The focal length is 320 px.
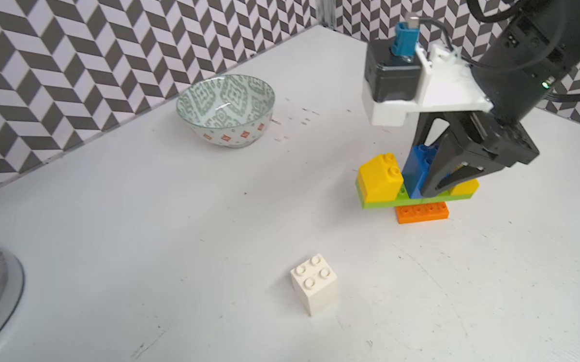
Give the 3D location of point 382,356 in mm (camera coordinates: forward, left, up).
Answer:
(269, -80, -145)

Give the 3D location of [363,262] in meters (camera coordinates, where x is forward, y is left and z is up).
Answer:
(0.332, -0.078, -0.081)

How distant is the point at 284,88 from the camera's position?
566 mm

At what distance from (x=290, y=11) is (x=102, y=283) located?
0.557 meters

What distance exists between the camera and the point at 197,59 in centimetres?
58.3

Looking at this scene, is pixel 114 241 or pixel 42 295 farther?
pixel 114 241

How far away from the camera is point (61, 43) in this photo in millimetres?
460

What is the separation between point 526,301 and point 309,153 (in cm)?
30.8

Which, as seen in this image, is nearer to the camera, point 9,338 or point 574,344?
point 574,344

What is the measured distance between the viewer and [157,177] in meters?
0.446

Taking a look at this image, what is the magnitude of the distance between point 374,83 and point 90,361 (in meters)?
0.307

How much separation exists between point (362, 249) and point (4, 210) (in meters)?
0.381

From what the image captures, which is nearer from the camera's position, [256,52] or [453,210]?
[453,210]

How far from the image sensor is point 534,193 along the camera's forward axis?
36.3 cm

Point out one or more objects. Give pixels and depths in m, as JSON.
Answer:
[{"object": "unfinished fork", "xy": [395, 198], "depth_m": 0.314}]

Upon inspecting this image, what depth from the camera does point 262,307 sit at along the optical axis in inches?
12.47

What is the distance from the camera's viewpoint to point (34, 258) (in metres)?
0.391

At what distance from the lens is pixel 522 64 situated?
196mm
